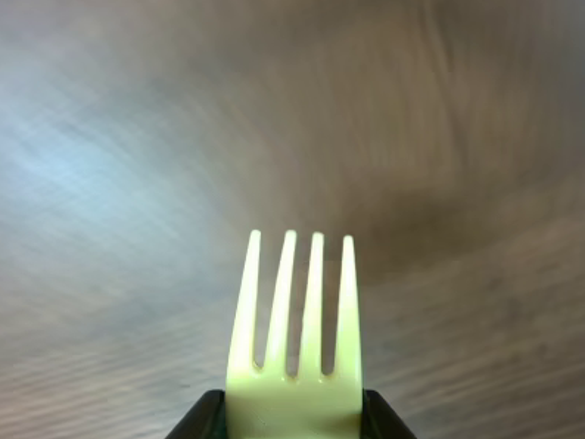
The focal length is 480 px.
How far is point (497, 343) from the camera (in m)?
0.122
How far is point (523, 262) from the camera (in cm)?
11.7
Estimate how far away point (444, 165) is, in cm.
11.3
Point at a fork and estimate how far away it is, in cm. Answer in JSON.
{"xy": [293, 414], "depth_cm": 9.8}
